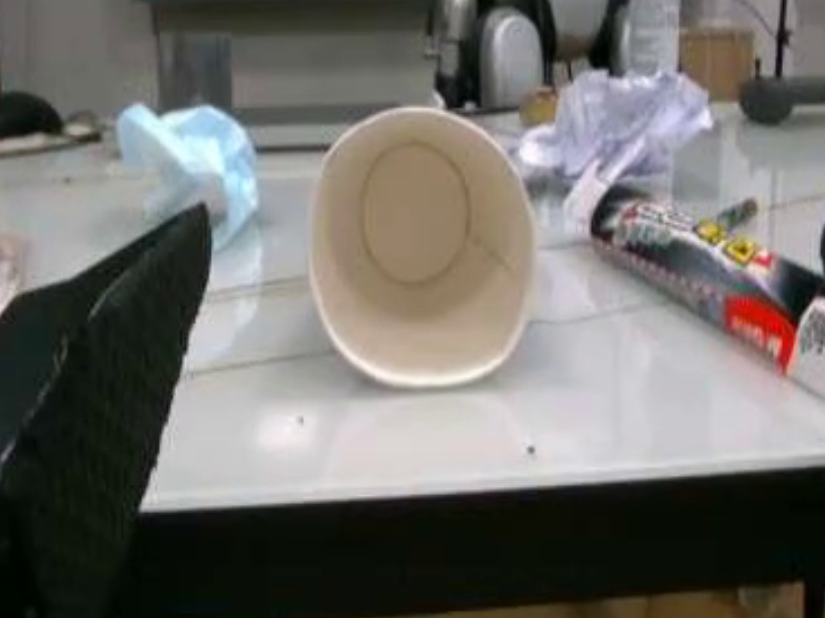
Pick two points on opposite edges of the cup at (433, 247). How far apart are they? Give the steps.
Real size ≈ 9.0 cm
Edge pixels: (311, 247), (533, 247)
Apparent size = 533 − 311 = 222 px
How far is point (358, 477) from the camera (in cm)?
24.0
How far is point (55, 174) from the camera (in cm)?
65.3
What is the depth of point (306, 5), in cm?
254.2
